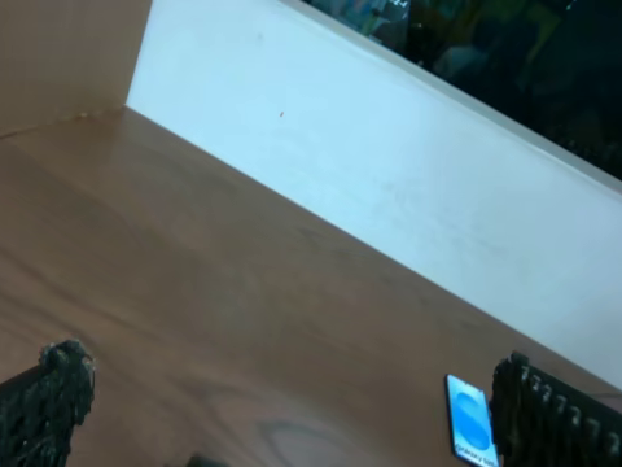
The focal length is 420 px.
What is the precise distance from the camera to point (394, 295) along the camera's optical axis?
0.87 meters

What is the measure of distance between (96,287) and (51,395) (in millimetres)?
510

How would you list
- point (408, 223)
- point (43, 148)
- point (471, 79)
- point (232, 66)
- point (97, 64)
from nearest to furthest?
point (43, 148)
point (97, 64)
point (232, 66)
point (408, 223)
point (471, 79)

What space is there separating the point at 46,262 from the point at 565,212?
938mm

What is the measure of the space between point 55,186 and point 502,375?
2.370 ft

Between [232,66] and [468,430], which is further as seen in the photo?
[232,66]

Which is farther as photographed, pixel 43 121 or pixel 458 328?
pixel 458 328

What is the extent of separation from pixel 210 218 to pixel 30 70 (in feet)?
1.24

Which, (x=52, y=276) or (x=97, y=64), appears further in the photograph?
(x=97, y=64)

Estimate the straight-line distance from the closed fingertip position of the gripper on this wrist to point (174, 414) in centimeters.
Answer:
42.0

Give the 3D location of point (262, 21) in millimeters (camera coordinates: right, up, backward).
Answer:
(-98, 423, -833)

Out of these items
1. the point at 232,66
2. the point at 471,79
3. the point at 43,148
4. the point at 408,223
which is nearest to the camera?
the point at 43,148

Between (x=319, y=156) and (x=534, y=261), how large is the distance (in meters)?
0.52

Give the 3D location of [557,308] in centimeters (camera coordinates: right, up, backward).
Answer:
(55.6, -16.8, -97.3)

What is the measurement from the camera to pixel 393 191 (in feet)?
3.05

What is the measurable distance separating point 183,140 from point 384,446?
76.4 cm

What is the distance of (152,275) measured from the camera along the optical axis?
599 millimetres

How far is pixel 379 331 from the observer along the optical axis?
744mm

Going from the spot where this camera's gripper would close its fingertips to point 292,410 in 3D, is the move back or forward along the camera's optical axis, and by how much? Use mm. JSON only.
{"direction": "forward", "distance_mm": 435}

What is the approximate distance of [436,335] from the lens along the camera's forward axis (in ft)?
2.71

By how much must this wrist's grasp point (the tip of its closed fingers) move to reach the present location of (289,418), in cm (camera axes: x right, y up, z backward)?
(-2.1, -19.4, -42.3)

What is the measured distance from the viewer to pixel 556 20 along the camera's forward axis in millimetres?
1012

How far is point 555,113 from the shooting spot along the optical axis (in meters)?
1.10

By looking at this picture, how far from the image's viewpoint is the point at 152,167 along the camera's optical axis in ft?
2.70

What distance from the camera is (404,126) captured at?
867mm

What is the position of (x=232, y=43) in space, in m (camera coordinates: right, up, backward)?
(-0.163, 0.393, -0.861)

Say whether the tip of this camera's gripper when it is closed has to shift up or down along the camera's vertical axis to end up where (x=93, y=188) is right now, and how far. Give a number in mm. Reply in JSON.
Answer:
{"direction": "up", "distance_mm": 109}
